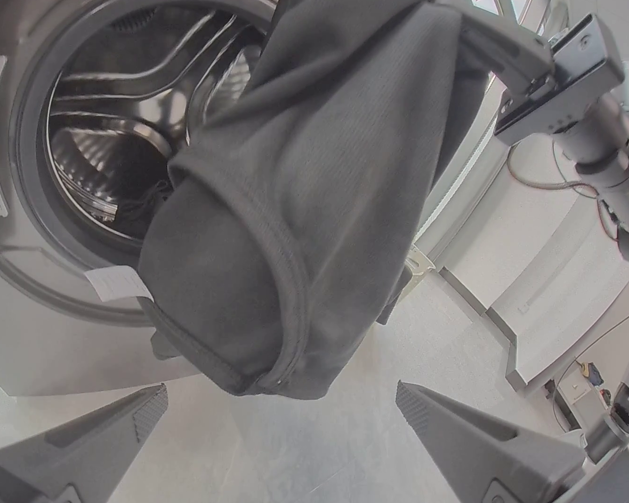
nearest pick (point column 330, row 459, point column 222, row 332) - Point column 222, row 332
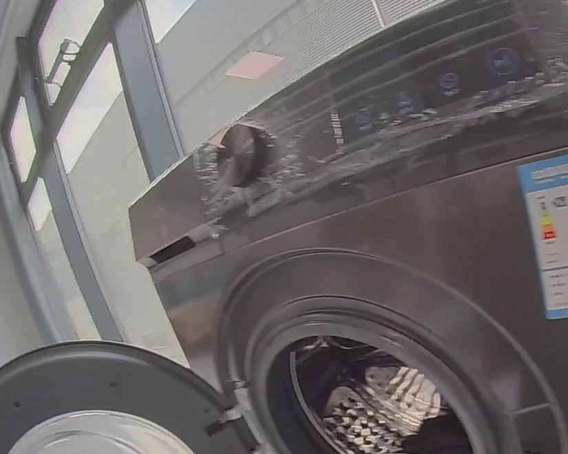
nearest pick (point column 83, row 444, point column 438, row 300) - Point column 438, row 300
